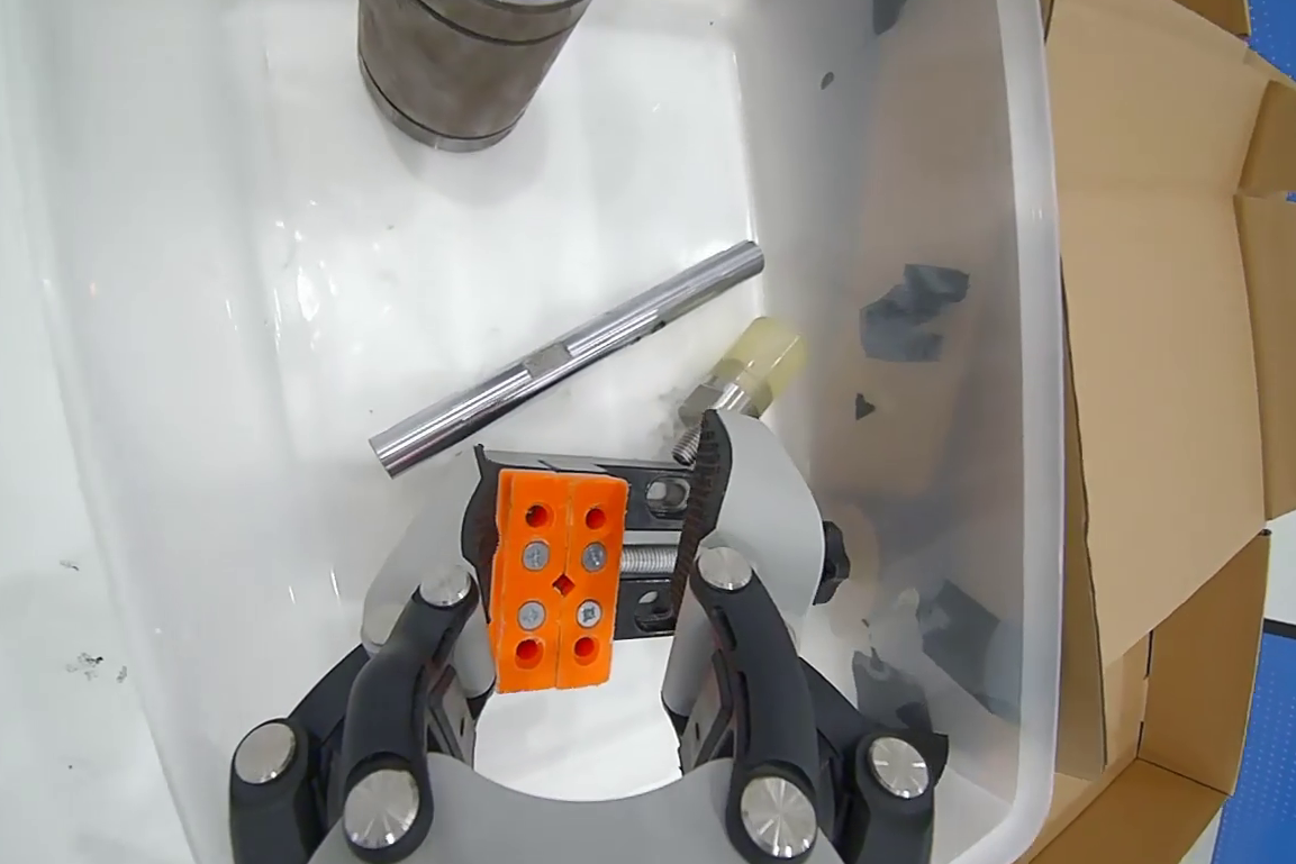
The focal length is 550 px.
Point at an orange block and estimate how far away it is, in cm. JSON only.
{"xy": [560, 523], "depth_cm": 13.8}
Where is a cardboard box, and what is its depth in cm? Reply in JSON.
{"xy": [1169, 396], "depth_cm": 24.8}
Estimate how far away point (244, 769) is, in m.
0.069
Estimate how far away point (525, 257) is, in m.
0.178
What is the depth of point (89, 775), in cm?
14.8
